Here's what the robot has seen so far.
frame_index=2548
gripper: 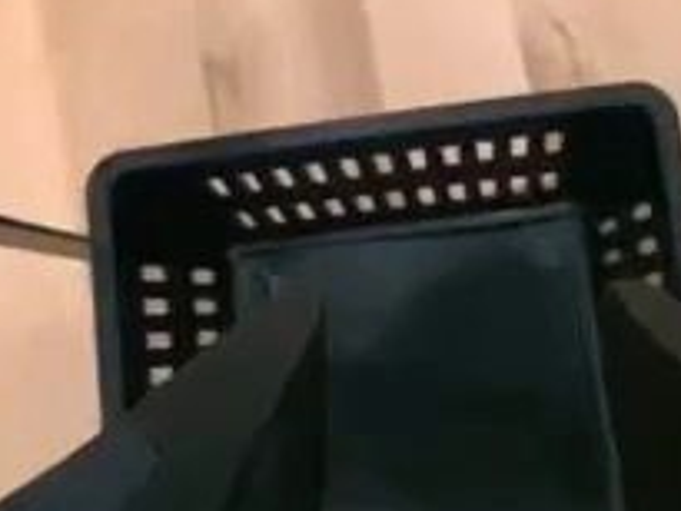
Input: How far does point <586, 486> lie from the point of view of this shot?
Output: Roughly 25.4cm
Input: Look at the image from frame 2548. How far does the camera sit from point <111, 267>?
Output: Roughly 20.6cm
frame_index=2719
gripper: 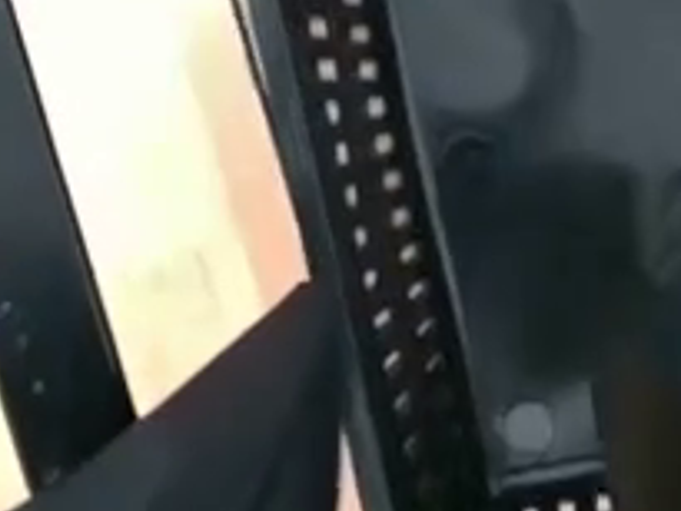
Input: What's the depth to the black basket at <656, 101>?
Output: Roughly 21.3cm
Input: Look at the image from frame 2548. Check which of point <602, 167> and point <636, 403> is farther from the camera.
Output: Point <602, 167>
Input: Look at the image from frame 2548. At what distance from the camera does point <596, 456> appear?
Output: Roughly 25.4cm
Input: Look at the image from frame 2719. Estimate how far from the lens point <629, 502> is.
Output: Roughly 9.5cm
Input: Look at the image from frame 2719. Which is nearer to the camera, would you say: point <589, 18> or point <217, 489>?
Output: Point <217, 489>
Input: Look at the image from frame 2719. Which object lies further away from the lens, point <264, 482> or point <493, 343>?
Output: Point <493, 343>
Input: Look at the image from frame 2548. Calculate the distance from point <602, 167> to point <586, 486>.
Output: Roughly 7.7cm
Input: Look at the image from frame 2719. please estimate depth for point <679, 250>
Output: Roughly 21.7cm
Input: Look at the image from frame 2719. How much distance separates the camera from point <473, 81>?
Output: Roughly 21.8cm
